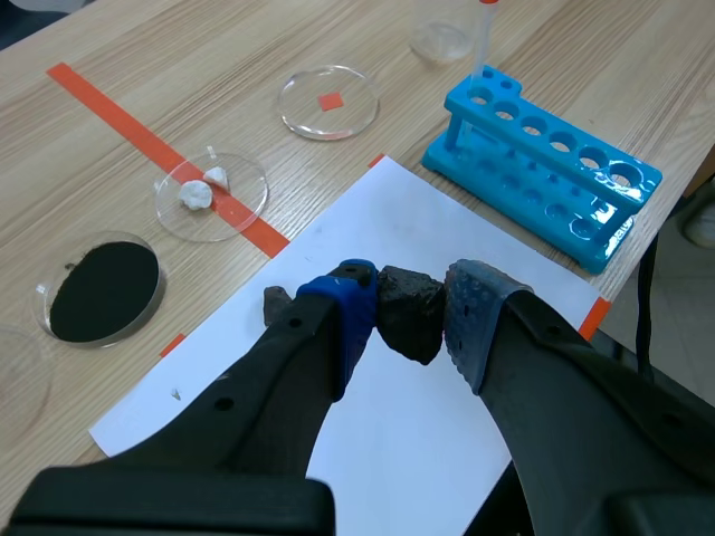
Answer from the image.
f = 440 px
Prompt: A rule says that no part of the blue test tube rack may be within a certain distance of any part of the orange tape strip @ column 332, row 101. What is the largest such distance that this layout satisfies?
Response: 98 millimeters

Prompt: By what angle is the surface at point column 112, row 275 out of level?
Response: 3 degrees

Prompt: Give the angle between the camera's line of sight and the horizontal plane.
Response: 62 degrees

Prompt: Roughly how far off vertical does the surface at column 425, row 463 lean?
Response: 89 degrees

